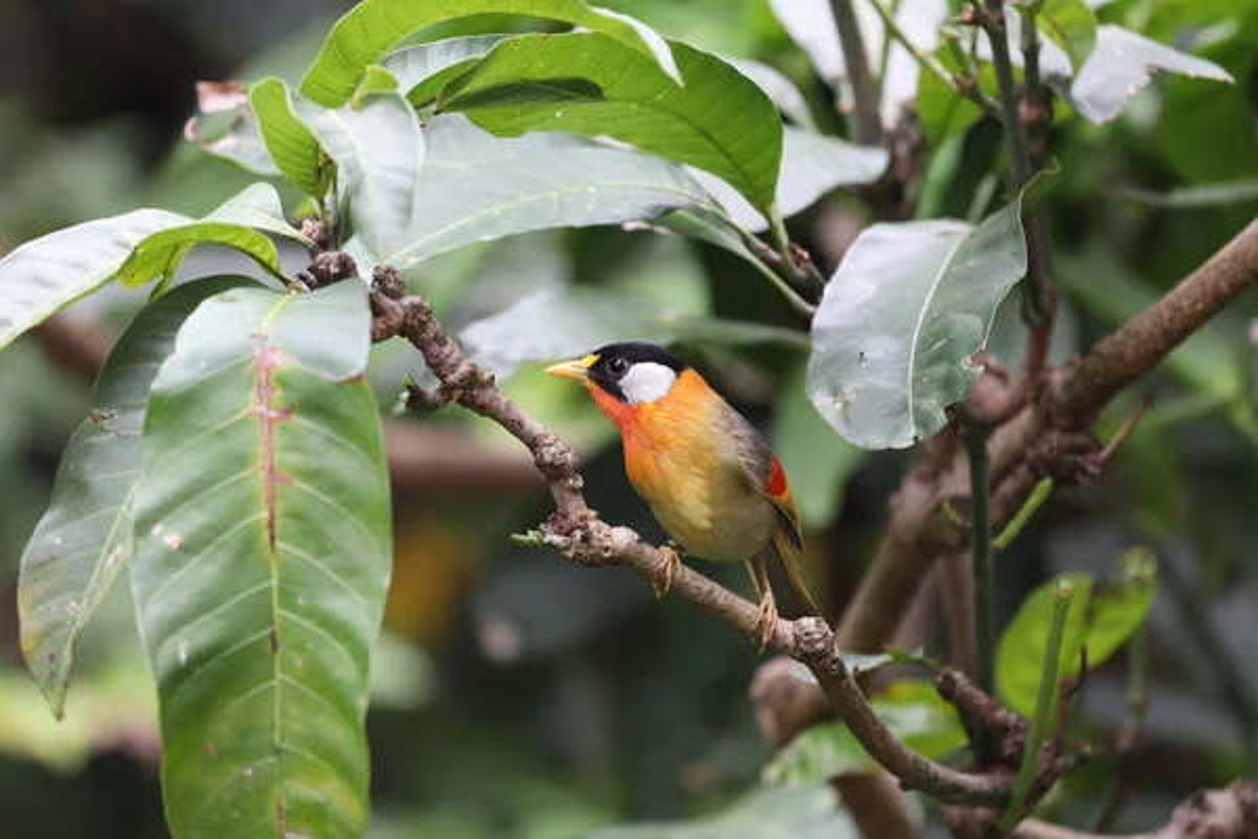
### Identify whichever of the green leaf near (x=97, y=496) and the bird near (x=697, y=468) lies farther from the camera.
I think the bird.

### Which one is closer up, the tree branch near (x=648, y=558) or the thin twig near (x=982, y=571)?
The tree branch is closest.

